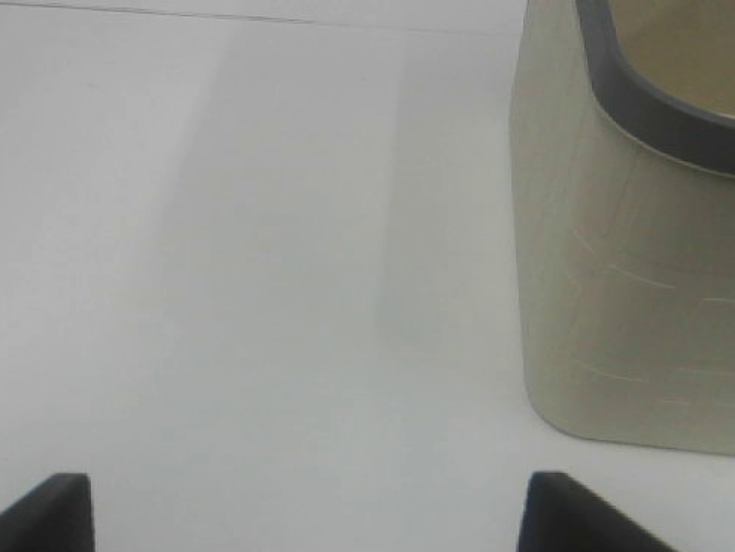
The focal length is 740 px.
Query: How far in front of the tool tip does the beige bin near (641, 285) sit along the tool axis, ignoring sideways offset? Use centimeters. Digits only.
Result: 18.0
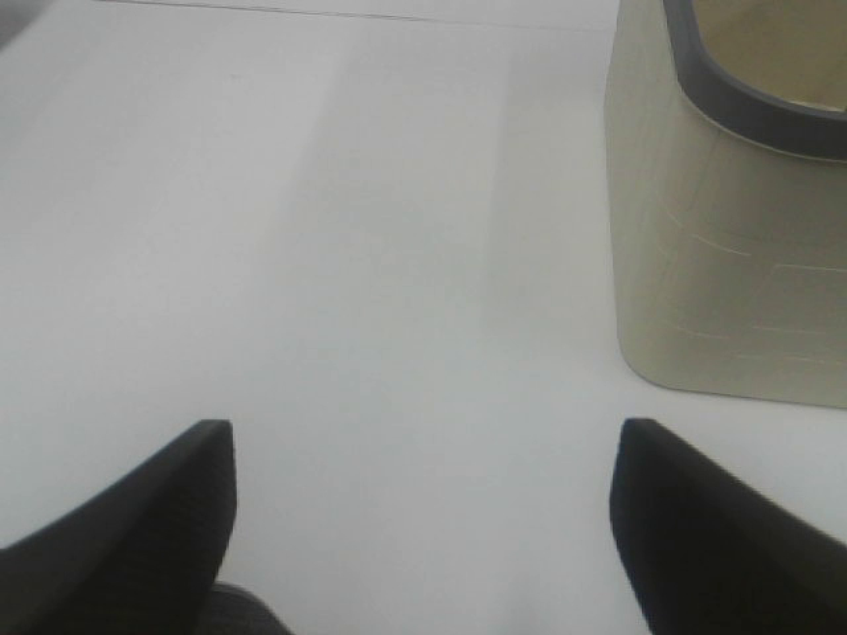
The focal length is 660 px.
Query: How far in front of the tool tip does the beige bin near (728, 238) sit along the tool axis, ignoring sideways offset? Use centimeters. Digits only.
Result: 17.5
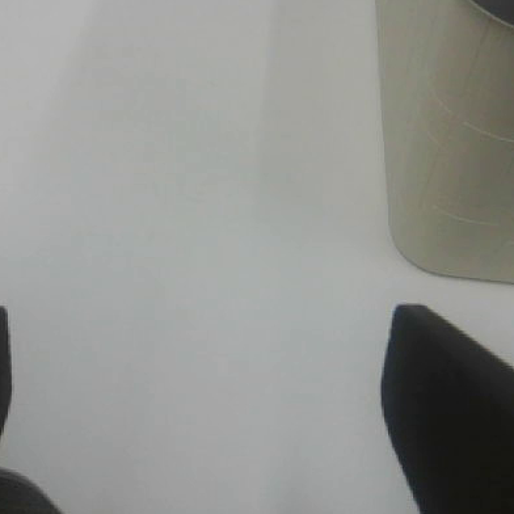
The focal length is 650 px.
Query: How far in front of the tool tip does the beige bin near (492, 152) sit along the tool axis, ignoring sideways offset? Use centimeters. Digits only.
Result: 18.3
